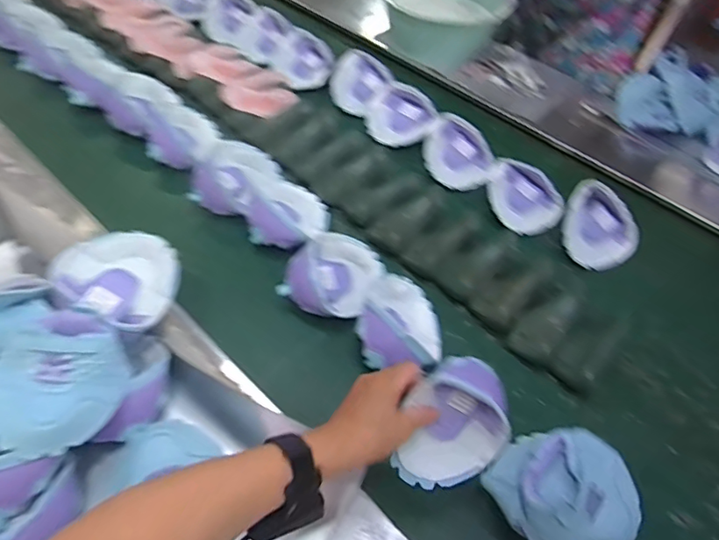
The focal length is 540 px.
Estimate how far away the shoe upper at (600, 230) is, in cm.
91.2
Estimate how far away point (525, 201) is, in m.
0.92
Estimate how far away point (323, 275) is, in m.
0.77
